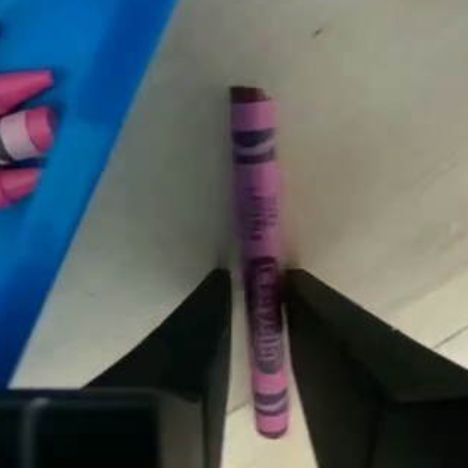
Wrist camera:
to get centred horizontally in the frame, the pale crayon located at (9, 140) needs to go right.
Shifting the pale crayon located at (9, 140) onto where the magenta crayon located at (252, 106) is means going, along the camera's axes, 4 cm right, 1 cm up and 0 cm forward.
